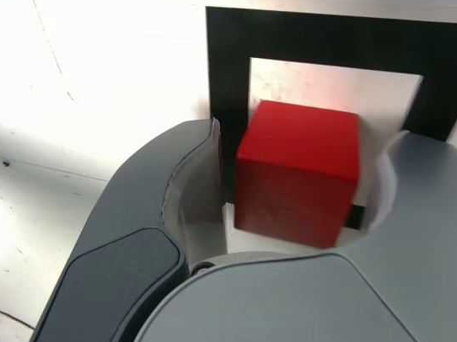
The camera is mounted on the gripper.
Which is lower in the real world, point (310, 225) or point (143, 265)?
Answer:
It's point (310, 225).
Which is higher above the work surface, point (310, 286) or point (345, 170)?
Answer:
It's point (310, 286).
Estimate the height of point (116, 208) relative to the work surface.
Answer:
Its height is 7.6 cm.
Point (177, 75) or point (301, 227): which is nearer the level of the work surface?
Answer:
It's point (177, 75).
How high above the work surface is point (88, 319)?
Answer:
It's 10.3 cm up.
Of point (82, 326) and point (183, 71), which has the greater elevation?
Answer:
It's point (82, 326).
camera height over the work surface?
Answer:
It's 12.1 cm up.
